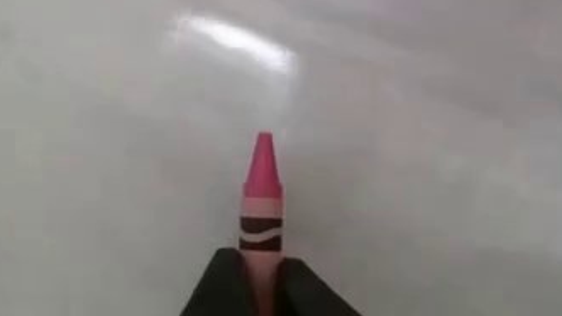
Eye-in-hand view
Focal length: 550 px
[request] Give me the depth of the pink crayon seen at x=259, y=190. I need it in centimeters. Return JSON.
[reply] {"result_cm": 10.0}
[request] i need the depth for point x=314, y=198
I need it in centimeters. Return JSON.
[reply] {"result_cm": 11.0}
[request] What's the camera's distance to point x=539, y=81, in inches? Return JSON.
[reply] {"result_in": 4.4}
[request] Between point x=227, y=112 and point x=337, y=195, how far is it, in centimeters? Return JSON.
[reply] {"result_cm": 2.7}
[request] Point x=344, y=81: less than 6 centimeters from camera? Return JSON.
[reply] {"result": false}
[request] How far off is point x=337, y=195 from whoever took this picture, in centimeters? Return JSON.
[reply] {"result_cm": 11.0}
